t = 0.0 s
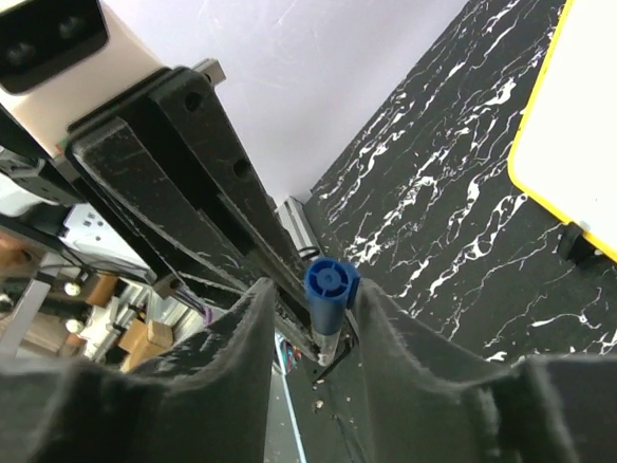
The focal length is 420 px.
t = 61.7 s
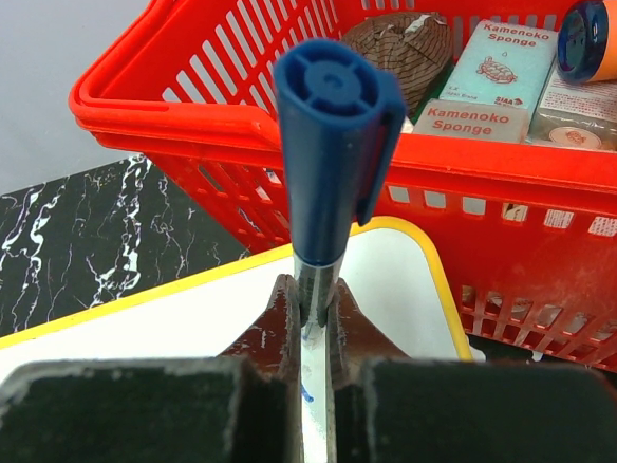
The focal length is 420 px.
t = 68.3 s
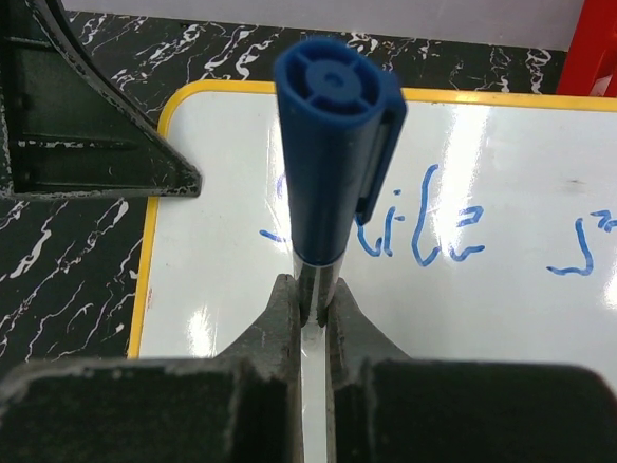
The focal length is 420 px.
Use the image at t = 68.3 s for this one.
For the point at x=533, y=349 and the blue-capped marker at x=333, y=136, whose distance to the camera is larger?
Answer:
point at x=533, y=349
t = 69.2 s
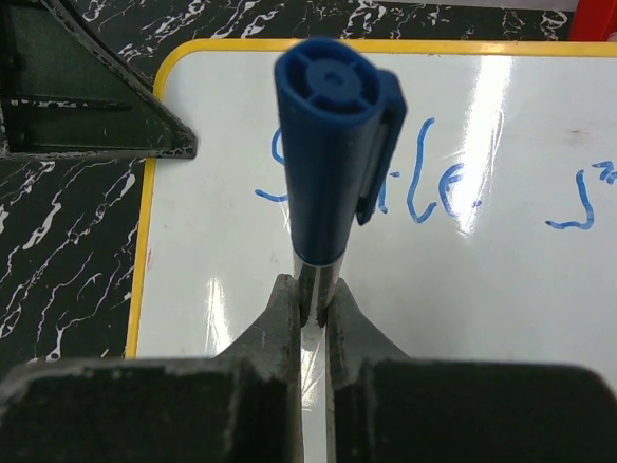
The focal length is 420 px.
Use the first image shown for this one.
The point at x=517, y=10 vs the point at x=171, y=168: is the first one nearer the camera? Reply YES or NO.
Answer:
NO
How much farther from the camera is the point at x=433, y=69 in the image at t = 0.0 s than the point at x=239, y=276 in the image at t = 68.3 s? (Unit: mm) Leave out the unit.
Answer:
442
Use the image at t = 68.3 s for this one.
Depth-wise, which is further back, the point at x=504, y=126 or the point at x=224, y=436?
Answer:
point at x=504, y=126
